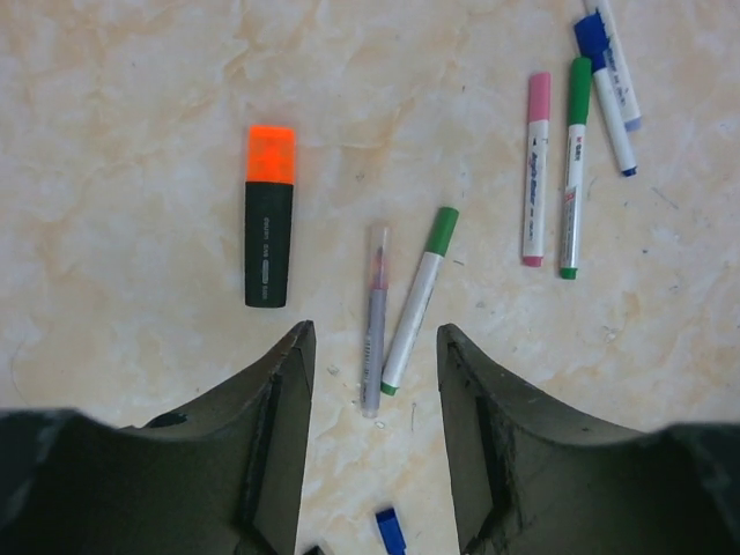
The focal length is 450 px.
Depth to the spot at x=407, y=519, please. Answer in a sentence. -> The distance from the camera to the spot at x=407, y=519 comes out to 11.7 inches.
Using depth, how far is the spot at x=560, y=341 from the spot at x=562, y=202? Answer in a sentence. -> From the spot at x=560, y=341 to the spot at x=562, y=202 it is 3.6 inches.
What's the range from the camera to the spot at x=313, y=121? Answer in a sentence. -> The camera sees the spot at x=313, y=121 at a depth of 10.8 inches.
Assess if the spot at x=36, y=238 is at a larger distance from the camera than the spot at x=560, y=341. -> no
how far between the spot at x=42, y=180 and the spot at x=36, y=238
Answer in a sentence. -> From the spot at x=42, y=180 to the spot at x=36, y=238 it is 1.3 inches.
